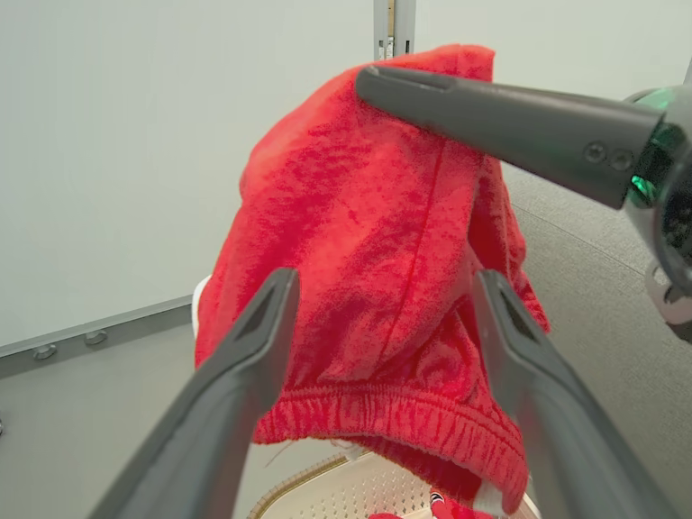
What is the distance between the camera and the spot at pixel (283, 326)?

9.4 cm

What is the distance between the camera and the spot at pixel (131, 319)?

83.2 cm

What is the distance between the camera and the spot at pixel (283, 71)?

74.3 cm

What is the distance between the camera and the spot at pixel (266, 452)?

65.1 cm

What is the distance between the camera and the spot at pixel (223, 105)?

72.8 cm

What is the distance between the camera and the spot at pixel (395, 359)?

13.3 cm

